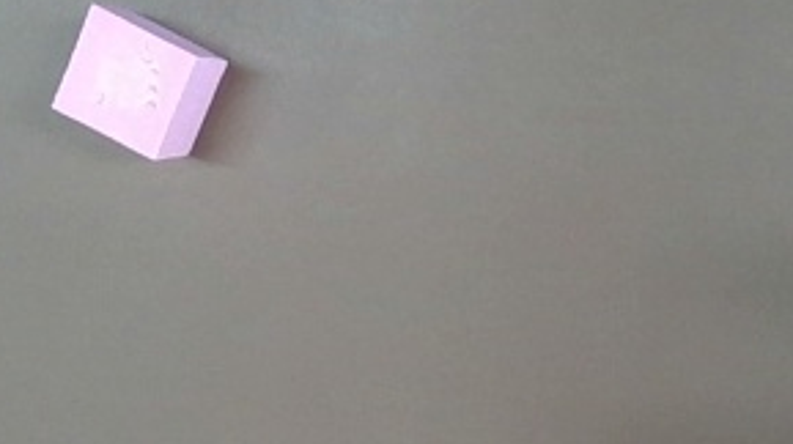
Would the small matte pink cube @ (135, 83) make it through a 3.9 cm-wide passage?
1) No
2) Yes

1) No

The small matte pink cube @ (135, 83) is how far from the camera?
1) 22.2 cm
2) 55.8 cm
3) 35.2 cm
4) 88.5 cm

2) 55.8 cm

